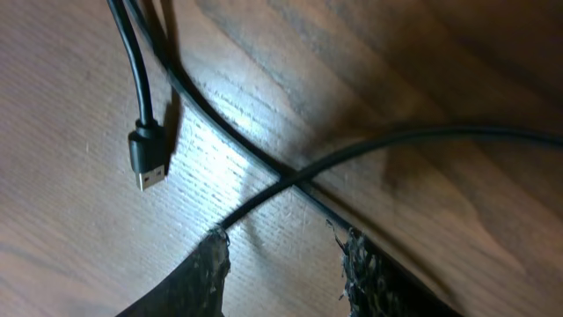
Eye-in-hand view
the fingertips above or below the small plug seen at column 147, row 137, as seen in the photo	below
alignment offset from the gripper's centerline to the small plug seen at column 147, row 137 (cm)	5.6 to the left, 2.8 up
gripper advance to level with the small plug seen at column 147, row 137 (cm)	4.1
